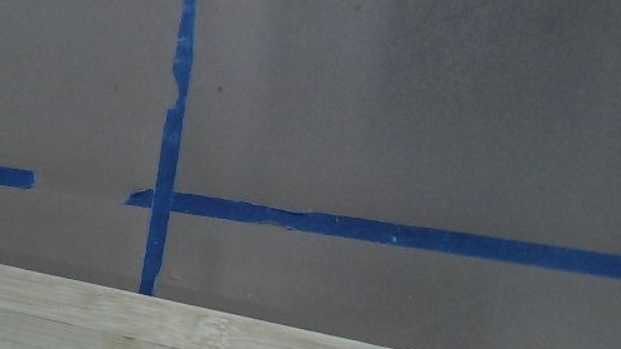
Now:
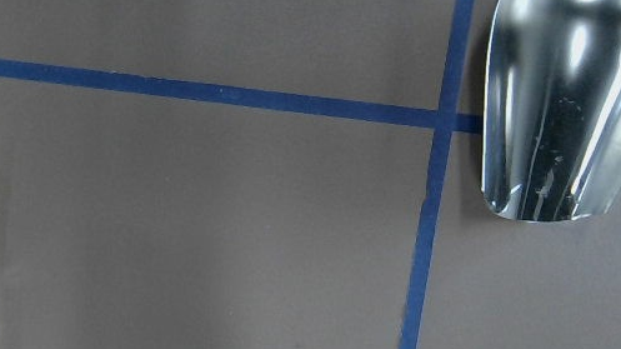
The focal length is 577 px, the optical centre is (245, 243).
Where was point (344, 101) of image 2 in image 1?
out of view
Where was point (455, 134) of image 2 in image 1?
out of view
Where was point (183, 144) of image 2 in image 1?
out of view
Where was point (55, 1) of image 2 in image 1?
[560, 164]
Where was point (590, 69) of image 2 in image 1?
out of view
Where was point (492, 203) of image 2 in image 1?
out of view
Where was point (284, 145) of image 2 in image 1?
out of view
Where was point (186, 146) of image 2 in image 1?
out of view
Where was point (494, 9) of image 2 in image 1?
out of view
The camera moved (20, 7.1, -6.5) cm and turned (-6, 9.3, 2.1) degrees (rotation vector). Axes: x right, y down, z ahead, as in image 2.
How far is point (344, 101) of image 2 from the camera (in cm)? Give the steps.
Same point in image 1: out of view, so can't triangulate
Depth ≈ 32.4 cm
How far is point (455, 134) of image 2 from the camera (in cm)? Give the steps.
Same point in image 1: out of view, so can't triangulate
Depth ≈ 32.3 cm
